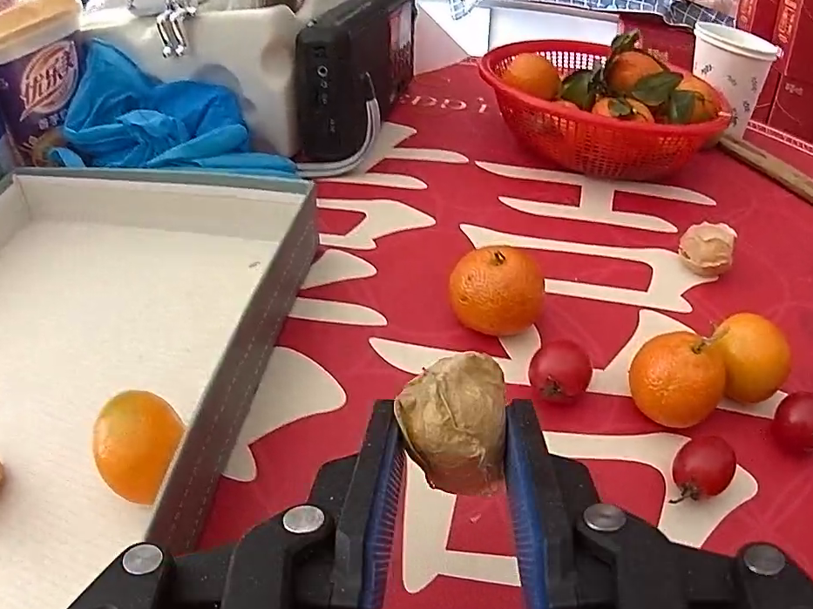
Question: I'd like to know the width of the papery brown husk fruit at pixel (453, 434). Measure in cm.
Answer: Close to 2.3 cm.

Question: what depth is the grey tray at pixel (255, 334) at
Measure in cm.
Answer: Around 17.9 cm.

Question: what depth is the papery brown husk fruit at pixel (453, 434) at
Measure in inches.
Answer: 4.2 in from the camera.

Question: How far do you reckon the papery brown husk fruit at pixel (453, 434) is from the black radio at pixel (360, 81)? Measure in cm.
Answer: Around 23.5 cm, point to point.

